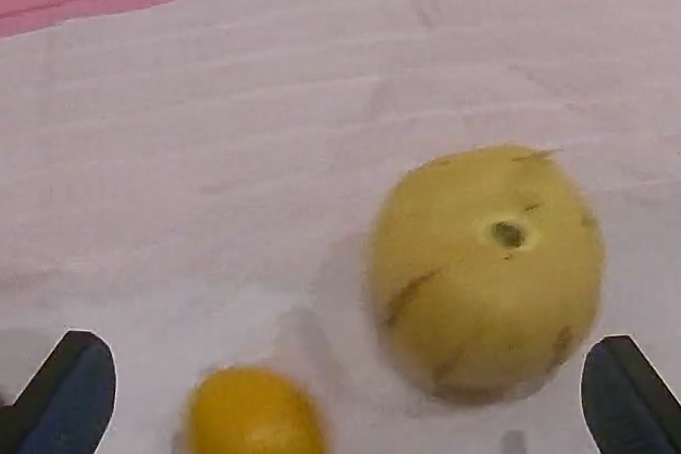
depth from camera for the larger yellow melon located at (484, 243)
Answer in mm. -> Around 161 millimetres.
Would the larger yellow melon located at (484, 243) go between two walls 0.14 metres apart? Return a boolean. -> true
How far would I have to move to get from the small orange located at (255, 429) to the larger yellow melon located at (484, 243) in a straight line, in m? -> approx 0.072 metres
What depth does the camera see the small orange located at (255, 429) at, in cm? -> Around 15.2 centimetres.
